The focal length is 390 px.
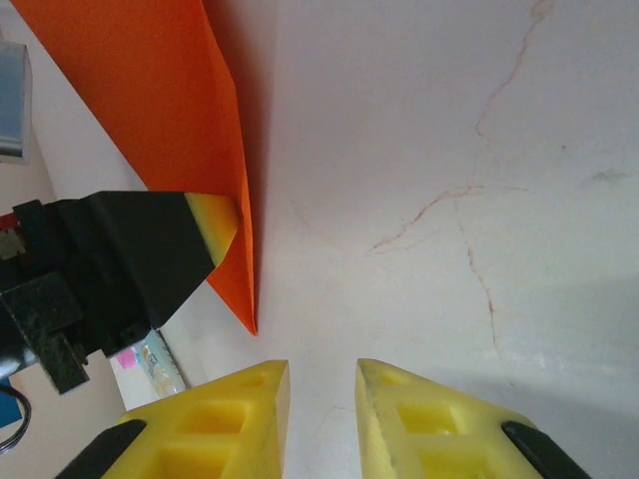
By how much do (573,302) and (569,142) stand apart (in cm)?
3.9

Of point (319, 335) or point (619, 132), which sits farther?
point (319, 335)

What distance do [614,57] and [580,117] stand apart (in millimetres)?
12

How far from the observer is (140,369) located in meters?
0.483

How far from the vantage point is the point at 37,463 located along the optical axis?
0.589 m

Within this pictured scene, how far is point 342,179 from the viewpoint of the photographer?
5.65 inches

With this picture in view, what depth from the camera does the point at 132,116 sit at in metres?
0.176

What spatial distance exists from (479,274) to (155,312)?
0.398 feet

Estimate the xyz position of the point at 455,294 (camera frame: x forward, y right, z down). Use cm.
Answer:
(12.0, 4.3, 1.7)

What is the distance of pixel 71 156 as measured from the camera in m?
0.464

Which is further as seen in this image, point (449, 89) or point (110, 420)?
point (110, 420)

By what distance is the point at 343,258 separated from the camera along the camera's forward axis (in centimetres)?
15.4

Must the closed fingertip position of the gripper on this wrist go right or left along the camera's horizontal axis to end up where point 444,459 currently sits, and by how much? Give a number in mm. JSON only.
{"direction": "right", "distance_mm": 18}

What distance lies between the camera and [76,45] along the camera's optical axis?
0.162 metres

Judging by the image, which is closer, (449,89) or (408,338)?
(449,89)

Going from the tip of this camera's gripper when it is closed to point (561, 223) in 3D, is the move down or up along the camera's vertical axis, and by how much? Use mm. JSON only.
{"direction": "up", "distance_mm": 38}

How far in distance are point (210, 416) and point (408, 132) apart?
0.093m

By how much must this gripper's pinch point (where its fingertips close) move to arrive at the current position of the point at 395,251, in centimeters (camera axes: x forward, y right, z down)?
(4.0, 2.5, -2.9)

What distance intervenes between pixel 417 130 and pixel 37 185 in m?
0.713

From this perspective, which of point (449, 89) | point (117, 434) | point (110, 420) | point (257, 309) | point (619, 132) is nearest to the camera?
point (117, 434)

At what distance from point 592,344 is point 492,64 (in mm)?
73

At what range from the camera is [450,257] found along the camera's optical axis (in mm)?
118

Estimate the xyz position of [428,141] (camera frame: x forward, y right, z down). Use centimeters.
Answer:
(11.4, 3.2, -2.9)

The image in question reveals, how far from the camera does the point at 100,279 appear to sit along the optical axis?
14.8 centimetres

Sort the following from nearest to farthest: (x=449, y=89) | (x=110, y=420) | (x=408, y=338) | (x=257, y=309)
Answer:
(x=449, y=89)
(x=408, y=338)
(x=257, y=309)
(x=110, y=420)

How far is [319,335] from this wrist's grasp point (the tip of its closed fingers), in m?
0.086

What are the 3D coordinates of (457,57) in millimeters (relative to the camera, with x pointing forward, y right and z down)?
(102, 37, -48)
